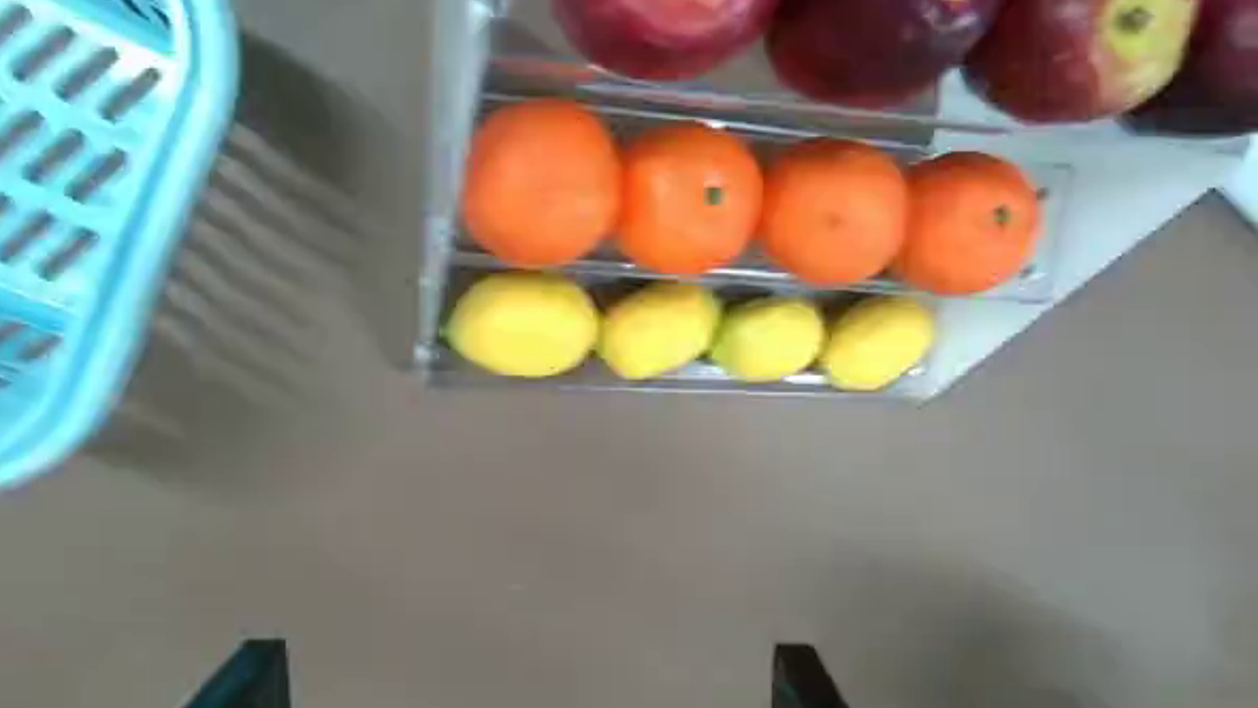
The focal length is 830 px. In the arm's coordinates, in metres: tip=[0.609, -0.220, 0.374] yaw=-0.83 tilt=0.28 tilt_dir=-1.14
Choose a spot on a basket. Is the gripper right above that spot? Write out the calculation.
Basket: at (20, 182)
Where the gripper would land: (421, 360)
Error right in the picture ≈ -0.205 m
Error up in the picture ≈ 0.100 m
Picture right, in the arm's axes = (cos(yaw), sin(yaw)) = (cos(-0.83), sin(-0.83)) = (0.675, -0.738)
Picture up, in the arm's axes = (-sin(yaw), cos(yaw)) = (0.738, 0.675)
Move = error right * picture right + error up * picture up = -0.205 * (0.675, -0.738) + 0.100 * (0.738, 0.675) = (-0.065, 0.219) m
New position = tip + move = (0.609, -0.220) + (-0.065, 0.219) = (0.544, -0.001) m
Distance to move = sqrt((-0.065)^2 + 0.219^2) = 0.228 m
Lined up (within 0.02 m)? 0.228 >= 0.02, so no
